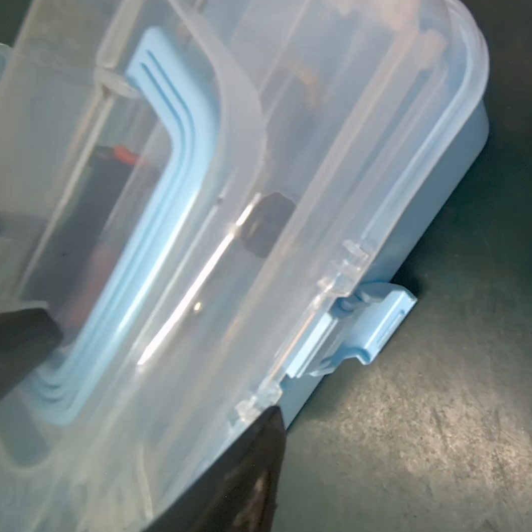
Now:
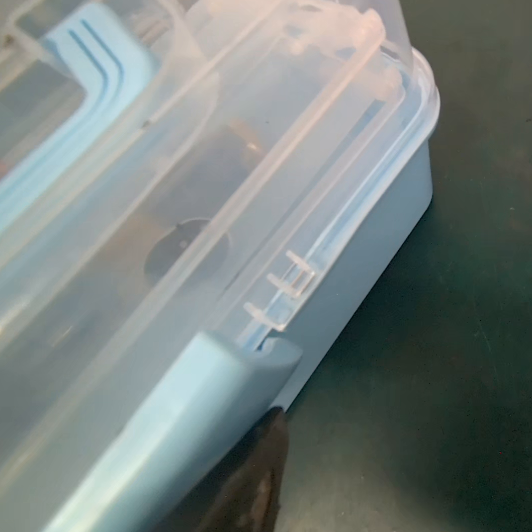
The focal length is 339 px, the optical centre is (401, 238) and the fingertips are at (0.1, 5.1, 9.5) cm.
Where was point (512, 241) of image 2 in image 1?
[506, 144]
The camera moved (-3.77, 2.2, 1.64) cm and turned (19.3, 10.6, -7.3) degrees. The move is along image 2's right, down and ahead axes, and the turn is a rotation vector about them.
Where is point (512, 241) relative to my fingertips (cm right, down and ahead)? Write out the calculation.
Same point in image 1: (506, 144)
Lens distortion: small
With the camera's turn undone = (506, 144) rotated by (-19.3, -10.6, 7.3) degrees = (441, 271)
Parallax in x = 441 - 512 = -71 px
Pixels from centre = 441 - 401 = 40 px
Depth = (focal length · move right - pixels from centre · move ahead) / parallax = (339 · (-3.77) - 40 · 1.64) / (-71) = (-1278.03 - 65.6) / (-71) = -1343.63 / (-71) = 18.9 cm
Right of the camera = (x - centre x) · depth / focal length = (512 - 401) · 18.9 / 339 = 6.2 cm
Down from the camera = (y - centre y) · depth / focal length = (241 - 238) · 18.9 / 339 = 0.2 cm
Offset = (right, down, depth) - fingertips = (6.2, 0.2, 18.9) - (0.1, 5.1, 9.5) = (6.1, -4.9, 9.4) cm
If I closed now, would that point be between the fingertips? no
